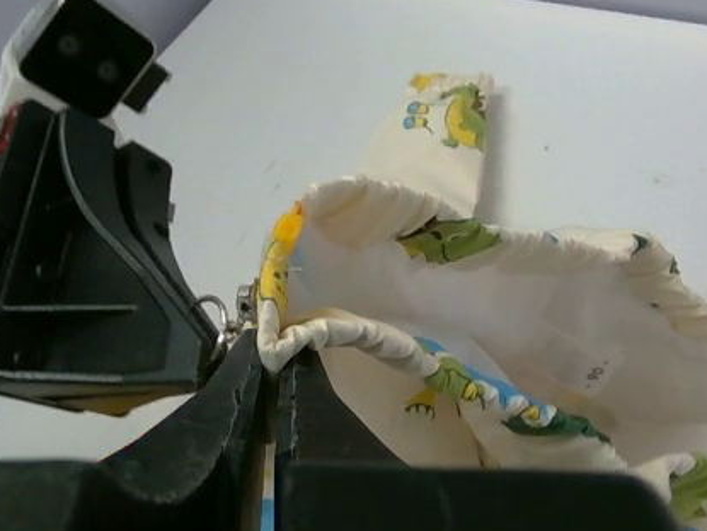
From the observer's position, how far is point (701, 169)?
0.446m

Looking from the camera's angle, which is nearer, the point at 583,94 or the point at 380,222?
the point at 380,222

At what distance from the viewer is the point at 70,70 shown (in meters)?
0.245

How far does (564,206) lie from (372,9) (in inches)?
12.75

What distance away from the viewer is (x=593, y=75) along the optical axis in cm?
52.1

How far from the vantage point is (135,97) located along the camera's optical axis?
26.6cm

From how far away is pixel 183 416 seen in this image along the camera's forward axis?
9.4 cm

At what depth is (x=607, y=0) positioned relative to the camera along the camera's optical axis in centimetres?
54.9

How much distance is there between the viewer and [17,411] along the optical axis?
1.799 ft

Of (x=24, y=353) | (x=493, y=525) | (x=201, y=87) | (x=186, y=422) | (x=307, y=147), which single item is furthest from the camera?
(x=201, y=87)

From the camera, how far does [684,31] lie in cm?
51.0

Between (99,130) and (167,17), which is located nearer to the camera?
(99,130)

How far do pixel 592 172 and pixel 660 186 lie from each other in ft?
0.147

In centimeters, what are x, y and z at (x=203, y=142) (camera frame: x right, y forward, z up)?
(-15.1, 66.4, 12.4)

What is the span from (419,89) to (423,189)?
109mm

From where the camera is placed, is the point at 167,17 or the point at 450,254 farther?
the point at 167,17

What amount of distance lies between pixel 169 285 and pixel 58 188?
2.40 inches

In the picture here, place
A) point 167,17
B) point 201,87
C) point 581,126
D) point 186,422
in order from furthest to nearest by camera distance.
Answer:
point 167,17 > point 201,87 > point 581,126 > point 186,422

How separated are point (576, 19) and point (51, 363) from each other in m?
0.509

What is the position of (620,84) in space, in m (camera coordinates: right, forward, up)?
(0.195, 0.506, 0.133)

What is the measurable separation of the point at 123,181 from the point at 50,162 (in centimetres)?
2.5

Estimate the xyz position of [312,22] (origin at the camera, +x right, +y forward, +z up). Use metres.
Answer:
(-0.044, 0.702, 0.255)

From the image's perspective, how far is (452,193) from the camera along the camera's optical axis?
49.6 cm
